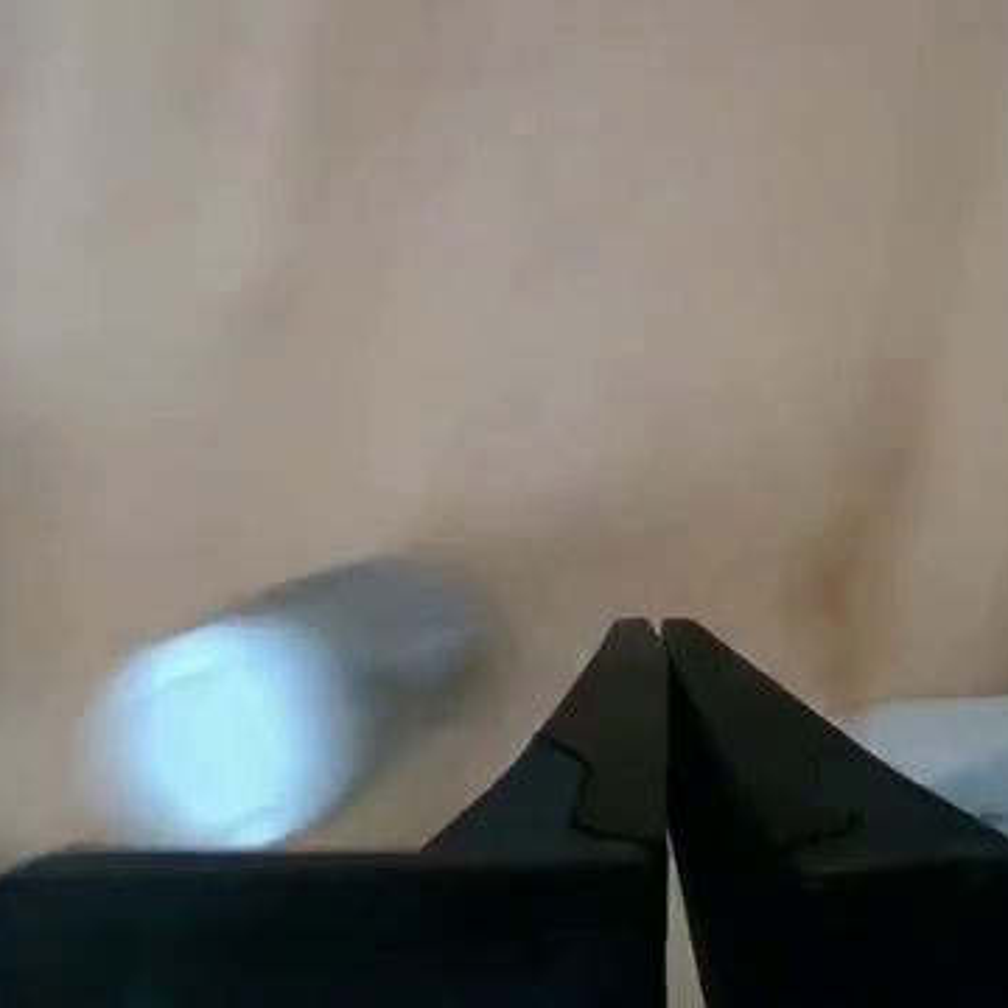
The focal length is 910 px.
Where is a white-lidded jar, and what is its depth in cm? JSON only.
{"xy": [253, 712], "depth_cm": 17.0}
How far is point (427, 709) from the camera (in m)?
0.273
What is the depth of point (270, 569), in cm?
27.7
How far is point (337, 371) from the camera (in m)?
0.272
